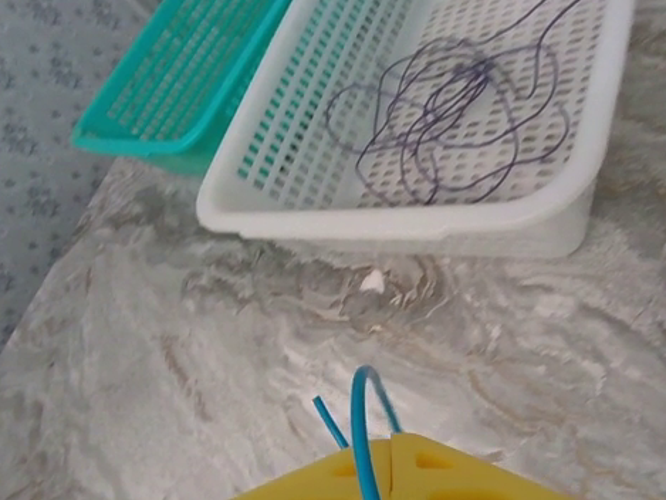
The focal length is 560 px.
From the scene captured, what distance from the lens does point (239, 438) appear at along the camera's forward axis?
39.9cm

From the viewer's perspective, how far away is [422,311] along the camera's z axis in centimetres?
35.6

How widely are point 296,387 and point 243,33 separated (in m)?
0.494

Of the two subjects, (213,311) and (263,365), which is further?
(213,311)

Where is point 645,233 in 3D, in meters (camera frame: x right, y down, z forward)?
(0.172, -0.009, 0.290)

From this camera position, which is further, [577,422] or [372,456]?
[577,422]

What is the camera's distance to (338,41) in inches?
18.00

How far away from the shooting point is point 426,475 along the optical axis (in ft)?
0.244

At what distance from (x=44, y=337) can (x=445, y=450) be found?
0.671m

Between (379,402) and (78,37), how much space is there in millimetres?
742

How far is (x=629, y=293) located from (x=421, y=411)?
13.4 cm

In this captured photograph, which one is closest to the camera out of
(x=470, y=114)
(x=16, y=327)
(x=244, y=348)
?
(x=470, y=114)

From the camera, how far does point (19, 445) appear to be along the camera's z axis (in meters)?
0.575

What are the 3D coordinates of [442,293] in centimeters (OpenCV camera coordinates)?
(7.1, 2.8, 35.3)

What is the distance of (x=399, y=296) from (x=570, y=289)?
0.114 m

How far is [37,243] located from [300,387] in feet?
1.863

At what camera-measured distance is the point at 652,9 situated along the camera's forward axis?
361 millimetres

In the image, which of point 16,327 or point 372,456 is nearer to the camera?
point 372,456

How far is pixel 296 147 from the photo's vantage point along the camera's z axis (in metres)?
0.423

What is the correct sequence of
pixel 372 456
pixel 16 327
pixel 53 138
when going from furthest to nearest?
pixel 53 138 → pixel 16 327 → pixel 372 456

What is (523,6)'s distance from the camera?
0.433 metres

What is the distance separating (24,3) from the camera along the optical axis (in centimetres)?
77.5

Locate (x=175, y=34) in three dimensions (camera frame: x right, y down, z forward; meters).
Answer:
(-0.181, -0.249, 0.660)
